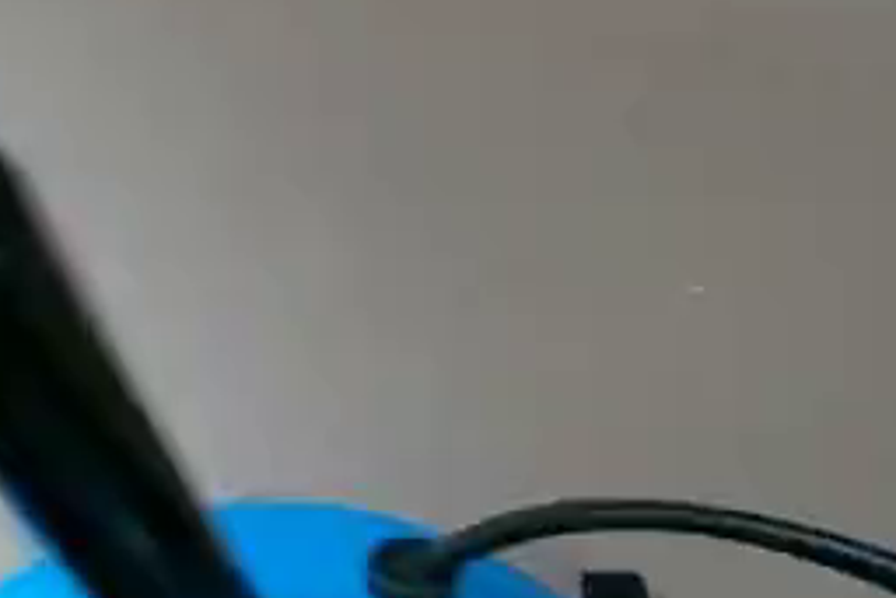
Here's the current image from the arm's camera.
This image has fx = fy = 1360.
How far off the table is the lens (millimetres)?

189mm.

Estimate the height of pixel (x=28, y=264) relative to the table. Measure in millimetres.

133mm.

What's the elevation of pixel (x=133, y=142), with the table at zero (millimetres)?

0mm.

